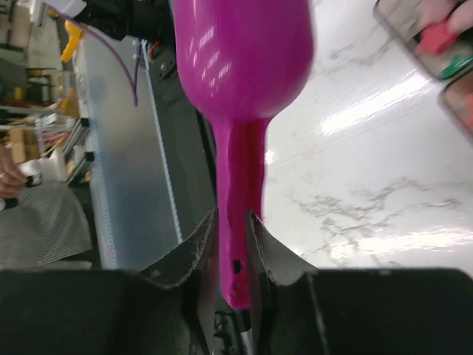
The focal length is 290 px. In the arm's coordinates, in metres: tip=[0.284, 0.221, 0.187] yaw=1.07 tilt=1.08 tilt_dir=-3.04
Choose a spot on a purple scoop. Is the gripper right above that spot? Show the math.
Purple scoop: at (245, 51)
Spot straight below the gripper: (370, 192)
Gap right in the image ~ 0.036 m, after correcting for the viewing angle (in raw pixels, the point is left of the landing spot)
Gap up in the image ~ 0.067 m
Image right, in the arm's axes = (cos(yaw), sin(yaw)) = (cos(1.07), sin(1.07)) = (0.480, 0.877)
Image up, in the arm's axes = (-sin(yaw), cos(yaw)) = (-0.877, 0.480)
Move = gap right * image right + gap up * image up = 0.036 * (0.480, 0.877) + 0.067 * (-0.877, 0.480) = (-0.041, 0.064) m
Goal = tip + move = (0.284, 0.221) + (-0.041, 0.064) = (0.243, 0.285) m
Length of the move = sqrt((-0.041)**2 + 0.064**2) = 0.076 m
Lined up (within 0.02 m)? 0.076 >= 0.02, so no
